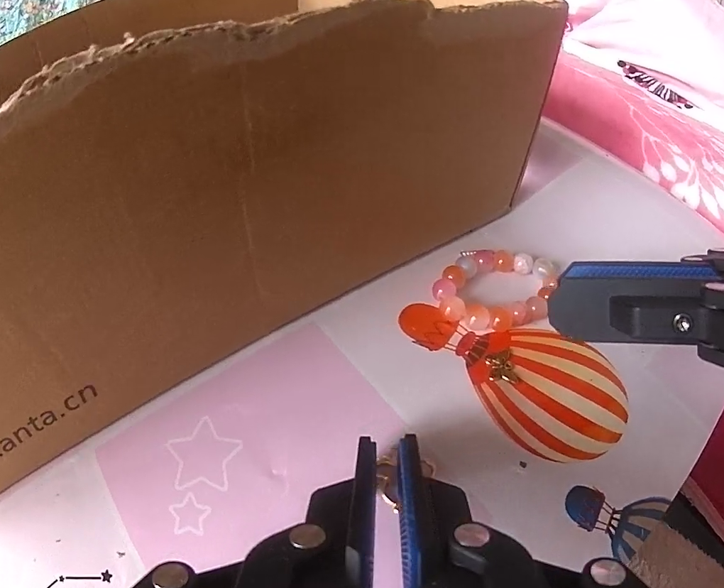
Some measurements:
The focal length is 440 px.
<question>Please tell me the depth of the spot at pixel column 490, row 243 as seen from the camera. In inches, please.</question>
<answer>7.3in</answer>
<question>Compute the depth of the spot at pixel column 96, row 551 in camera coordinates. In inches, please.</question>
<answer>3.8in</answer>
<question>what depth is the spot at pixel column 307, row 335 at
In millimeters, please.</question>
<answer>154mm</answer>
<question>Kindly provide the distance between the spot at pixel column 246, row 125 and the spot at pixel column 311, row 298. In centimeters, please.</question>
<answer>7.2cm</answer>
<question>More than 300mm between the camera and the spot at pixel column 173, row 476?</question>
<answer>no</answer>
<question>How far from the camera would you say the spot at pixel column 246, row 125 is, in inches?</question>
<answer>3.7in</answer>
